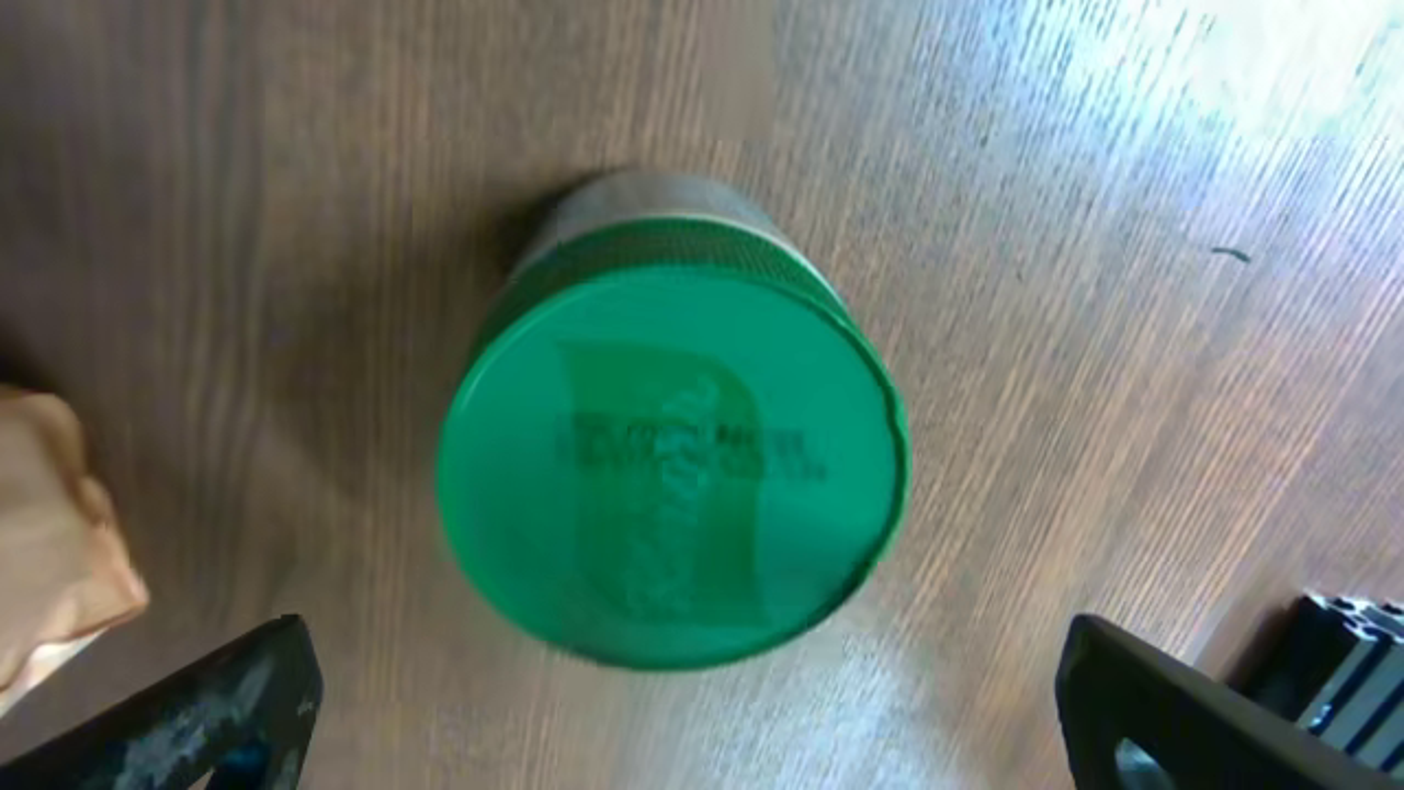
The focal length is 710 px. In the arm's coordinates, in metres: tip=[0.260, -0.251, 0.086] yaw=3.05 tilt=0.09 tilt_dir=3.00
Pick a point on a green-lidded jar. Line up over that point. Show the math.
Green-lidded jar: pixel (670, 470)
Going straight down, the gripper lands at: (687, 591)
Error right in the image: about -0.002 m
Error up in the image: about 0.021 m
Image right, in the arm's axes = (cos(yaw), sin(yaw)) = (cos(3.05), sin(3.05)) = (-0.996, 0.091)
Image up, in the arm's axes = (-sin(yaw), cos(yaw)) = (-0.091, -0.996)
Move = error right * image right + error up * image up = -0.002 * (-0.996, 0.091) + 0.021 * (-0.091, -0.996) = (0.000, -0.021) m
New position = tip + move = (0.260, -0.251) + (0.000, -0.021) = (0.260, -0.272) m
Distance to move = sqrt(0.000^2 + (-0.021)^2) = 0.021 m
Lined up already (within 0.02 m)? 0.021 >= 0.02, so no
